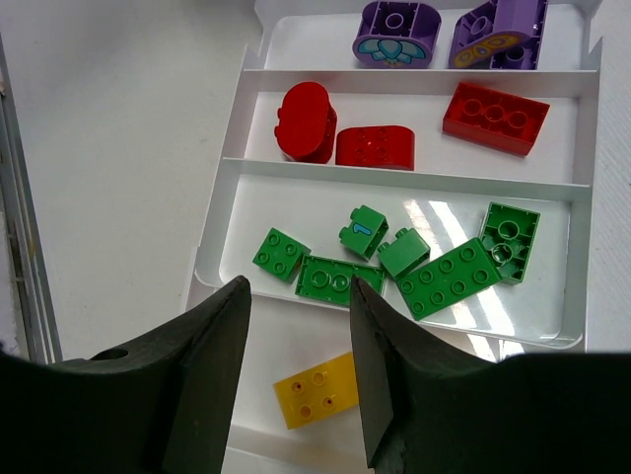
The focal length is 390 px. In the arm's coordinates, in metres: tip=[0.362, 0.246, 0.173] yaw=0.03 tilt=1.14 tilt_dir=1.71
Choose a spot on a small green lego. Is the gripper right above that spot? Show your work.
Small green lego: at (362, 236)
Going straight down, the gripper lands at: (355, 311)
Offset right in the image ≈ 0.010 m
Offset up in the image ≈ 0.050 m
Image right, in the arm's axes = (cos(yaw), sin(yaw)) = (cos(0.03), sin(0.03)) = (1.000, 0.030)
Image up, in the arm's axes = (-sin(yaw), cos(yaw)) = (-0.030, 1.000)
Move = offset right × image right + offset up × image up = 0.010 × (1.000, 0.030) + 0.050 × (-0.030, 1.000) = (0.009, 0.050) m
Target = tip + move = (0.362, 0.246) + (0.009, 0.050) = (0.371, 0.296) m
Distance to move = √(0.009² + 0.050²) = 0.051 m
Lined up (within 0.02 m)? 0.051 ≥ 0.02, so no
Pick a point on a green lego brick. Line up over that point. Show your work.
Green lego brick: at (465, 271)
Going straight down, the gripper lands at: (355, 311)
Offset right in the image ≈ 0.077 m
Offset up in the image ≈ 0.024 m
Image right, in the arm's axes = (cos(yaw), sin(yaw)) = (cos(0.03), sin(0.03)) = (1.000, 0.030)
Image up, in the arm's axes = (-sin(yaw), cos(yaw)) = (-0.030, 1.000)
Move = offset right × image right + offset up × image up = 0.077 × (1.000, 0.030) + 0.024 × (-0.030, 1.000) = (0.076, 0.026) m
Target = tip + move = (0.362, 0.246) + (0.076, 0.026) = (0.438, 0.272) m
Distance to move = √(0.076² + 0.026²) = 0.080 m
Lined up to begin with (within 0.02 m)? 0.080 ≥ 0.02, so no
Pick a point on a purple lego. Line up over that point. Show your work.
Purple lego: at (397, 35)
Going straight down, the gripper lands at: (355, 311)
Offset right in the image ≈ 0.042 m
Offset up in the image ≈ 0.204 m
Image right, in the arm's axes = (cos(yaw), sin(yaw)) = (cos(0.03), sin(0.03)) = (1.000, 0.030)
Image up, in the arm's axes = (-sin(yaw), cos(yaw)) = (-0.030, 1.000)
Move = offset right × image right + offset up × image up = 0.042 × (1.000, 0.030) + 0.204 × (-0.030, 1.000) = (0.036, 0.205) m
Target = tip + move = (0.362, 0.246) + (0.036, 0.205) = (0.398, 0.451) m
Distance to move = √(0.036² + 0.205²) = 0.208 m
Lined up to begin with (within 0.02 m)? 0.208 ≥ 0.02, so no
